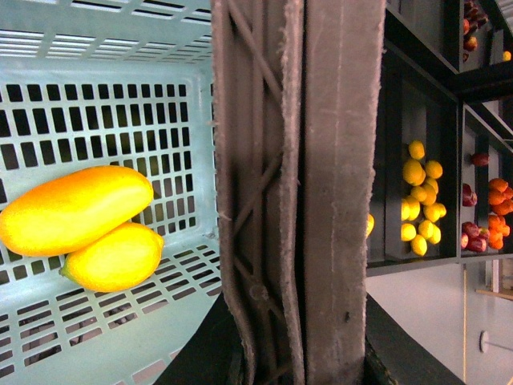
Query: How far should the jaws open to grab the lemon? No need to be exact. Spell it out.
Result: Five centimetres
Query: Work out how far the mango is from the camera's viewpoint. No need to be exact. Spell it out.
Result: Twenty-four centimetres
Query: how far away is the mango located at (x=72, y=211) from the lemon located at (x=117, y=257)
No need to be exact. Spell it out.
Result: Five centimetres
